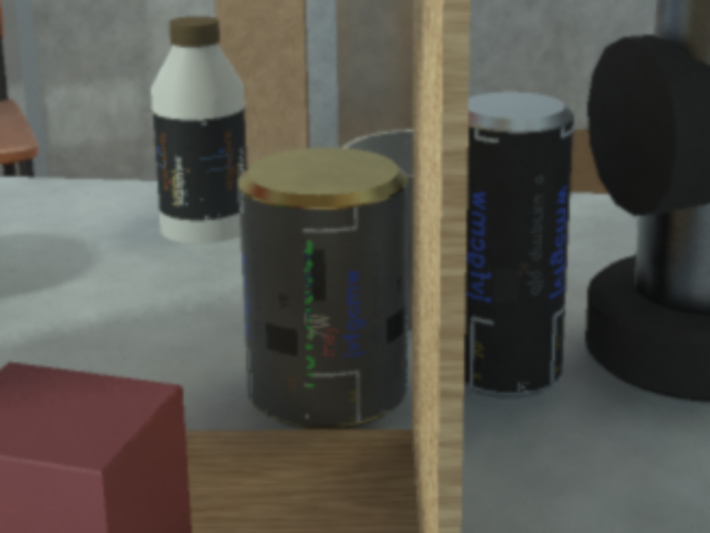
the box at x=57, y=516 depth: 37.8 cm
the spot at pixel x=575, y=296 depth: 67.9 cm
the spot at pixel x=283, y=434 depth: 53.5 cm
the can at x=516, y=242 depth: 54.0 cm
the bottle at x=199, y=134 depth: 73.3 cm
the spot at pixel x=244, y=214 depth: 52.9 cm
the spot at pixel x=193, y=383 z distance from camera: 59.3 cm
